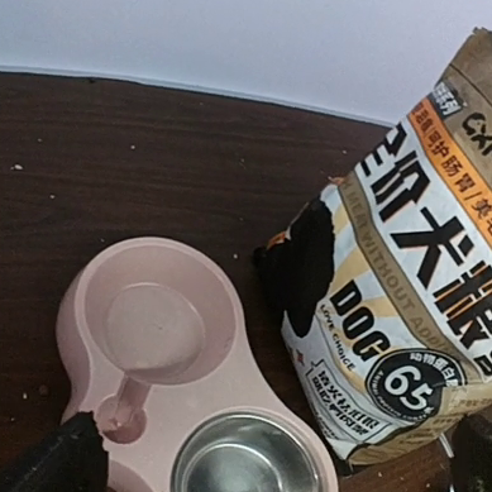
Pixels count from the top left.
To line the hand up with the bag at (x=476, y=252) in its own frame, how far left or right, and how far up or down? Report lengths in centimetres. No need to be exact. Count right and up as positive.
(11, -2)

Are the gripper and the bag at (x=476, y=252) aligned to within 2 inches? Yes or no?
No.

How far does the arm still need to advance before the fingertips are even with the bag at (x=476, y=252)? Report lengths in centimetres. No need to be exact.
14

